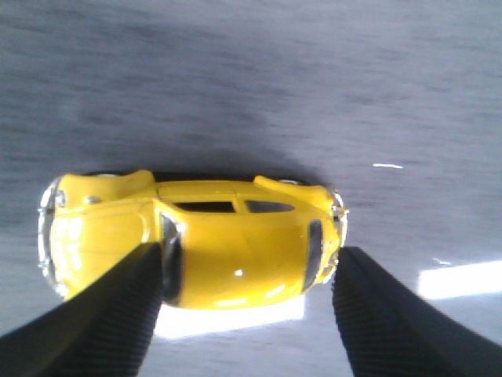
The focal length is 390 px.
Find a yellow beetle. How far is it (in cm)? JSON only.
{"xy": [246, 243], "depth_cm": 11.4}
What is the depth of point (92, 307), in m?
0.077
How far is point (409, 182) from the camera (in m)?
0.165
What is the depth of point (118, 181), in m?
0.118
